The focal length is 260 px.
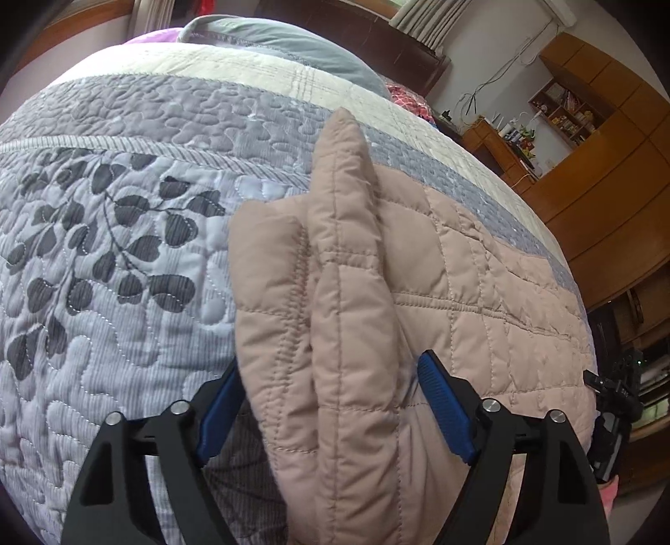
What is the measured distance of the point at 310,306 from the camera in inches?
3.57

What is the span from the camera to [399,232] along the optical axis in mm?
130

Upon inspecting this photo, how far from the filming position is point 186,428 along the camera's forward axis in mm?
60

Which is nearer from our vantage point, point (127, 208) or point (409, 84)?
point (127, 208)

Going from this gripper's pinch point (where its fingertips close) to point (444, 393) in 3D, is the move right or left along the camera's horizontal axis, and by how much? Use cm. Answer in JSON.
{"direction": "right", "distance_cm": 4.1}

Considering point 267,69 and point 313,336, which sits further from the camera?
point 267,69

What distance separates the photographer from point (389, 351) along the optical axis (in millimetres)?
85

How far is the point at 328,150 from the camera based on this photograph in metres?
0.12

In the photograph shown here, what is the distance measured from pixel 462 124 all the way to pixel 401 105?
164.1cm

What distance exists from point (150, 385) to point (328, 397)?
78 mm

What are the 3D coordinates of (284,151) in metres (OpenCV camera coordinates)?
(-0.039, -0.105, 0.182)

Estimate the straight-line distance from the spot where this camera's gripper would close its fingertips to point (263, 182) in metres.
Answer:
0.12

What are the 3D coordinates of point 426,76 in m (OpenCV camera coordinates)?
(0.844, -1.904, 1.669)

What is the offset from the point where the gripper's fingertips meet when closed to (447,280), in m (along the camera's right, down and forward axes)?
(0.064, -0.038, 0.004)

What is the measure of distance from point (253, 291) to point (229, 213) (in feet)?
0.24

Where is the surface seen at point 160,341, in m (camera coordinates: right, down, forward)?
(-0.077, 0.025, 0.094)

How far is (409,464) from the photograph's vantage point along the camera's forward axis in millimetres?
78

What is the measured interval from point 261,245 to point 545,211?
2.15m

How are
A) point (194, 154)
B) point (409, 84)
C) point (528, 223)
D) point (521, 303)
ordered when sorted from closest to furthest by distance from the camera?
point (194, 154)
point (521, 303)
point (528, 223)
point (409, 84)

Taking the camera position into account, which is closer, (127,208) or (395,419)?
(395,419)

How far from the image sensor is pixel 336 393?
0.08 metres

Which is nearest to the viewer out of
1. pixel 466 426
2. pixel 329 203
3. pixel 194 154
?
pixel 466 426

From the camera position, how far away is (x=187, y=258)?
116mm

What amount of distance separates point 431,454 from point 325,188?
0.12m

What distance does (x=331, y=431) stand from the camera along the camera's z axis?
0.235 feet

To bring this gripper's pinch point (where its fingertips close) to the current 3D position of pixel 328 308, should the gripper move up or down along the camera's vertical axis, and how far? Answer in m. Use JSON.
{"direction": "up", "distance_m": 0.027}

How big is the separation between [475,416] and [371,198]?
10.4cm
